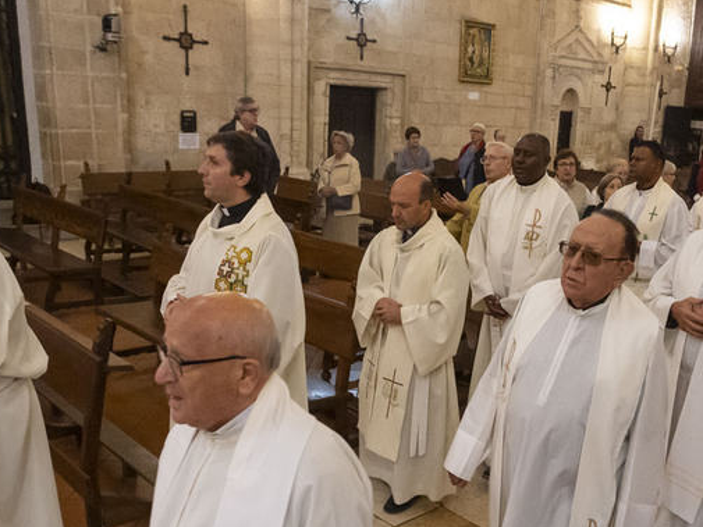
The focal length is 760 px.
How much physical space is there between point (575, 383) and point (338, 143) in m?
6.85

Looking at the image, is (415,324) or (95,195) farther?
(95,195)

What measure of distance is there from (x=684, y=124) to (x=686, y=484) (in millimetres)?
17863

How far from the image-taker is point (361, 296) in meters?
4.31

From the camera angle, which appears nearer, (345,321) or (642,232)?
(345,321)

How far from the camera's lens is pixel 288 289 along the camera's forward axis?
3.68 meters

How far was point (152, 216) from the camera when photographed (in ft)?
27.7

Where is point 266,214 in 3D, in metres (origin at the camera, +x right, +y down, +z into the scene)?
(-0.38, -0.22, 3.68)

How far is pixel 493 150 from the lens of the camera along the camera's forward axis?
18.9 feet

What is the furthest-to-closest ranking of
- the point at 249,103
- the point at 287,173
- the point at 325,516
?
the point at 287,173, the point at 249,103, the point at 325,516

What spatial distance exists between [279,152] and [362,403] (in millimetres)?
7668

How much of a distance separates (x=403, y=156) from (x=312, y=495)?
9383 millimetres

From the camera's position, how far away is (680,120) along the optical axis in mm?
18971

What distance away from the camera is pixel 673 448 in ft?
10.8

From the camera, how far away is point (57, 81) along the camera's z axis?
9.85 meters

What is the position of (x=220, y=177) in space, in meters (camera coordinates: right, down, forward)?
(-0.56, -0.37, 3.56)

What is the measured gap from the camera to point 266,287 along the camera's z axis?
360cm

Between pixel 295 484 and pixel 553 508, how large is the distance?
122 centimetres

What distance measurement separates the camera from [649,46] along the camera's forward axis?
17686mm

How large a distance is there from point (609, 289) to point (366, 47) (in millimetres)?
10676

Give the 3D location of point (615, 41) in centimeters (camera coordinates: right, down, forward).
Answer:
(603, -506, 1722)

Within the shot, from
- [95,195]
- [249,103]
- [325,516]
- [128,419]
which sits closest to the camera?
[325,516]

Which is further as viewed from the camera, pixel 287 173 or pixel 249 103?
pixel 287 173
